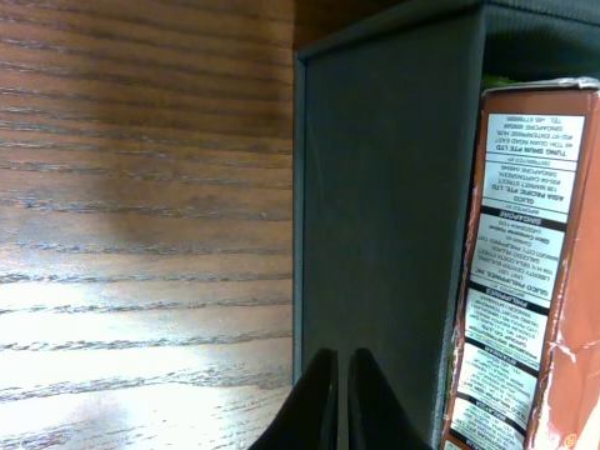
**Question:** Say the depth of point (68, 205). [centimeters] Format: JSON
**Answer:** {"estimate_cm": 12.5}

**Question:** What's the distance to point (271, 269) from the camera position (centimeters)? Format: JSON
**Answer:** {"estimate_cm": 15.3}

**Question:** Estimate depth: point (376, 339). [centimeters] Format: JSON
**Answer:** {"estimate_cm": 10.9}

**Question:** What's nearer the camera in this picture, point (138, 71) or point (396, 231)? Format: JSON
**Answer:** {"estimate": "point (396, 231)"}

**Question:** What depth does the camera see point (64, 231) at (centimeters)? Format: JSON
**Answer:** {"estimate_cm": 12.6}

**Question:** What depth does the camera see point (404, 73) at (centimeters)? Format: JSON
**Answer:** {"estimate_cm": 8.7}

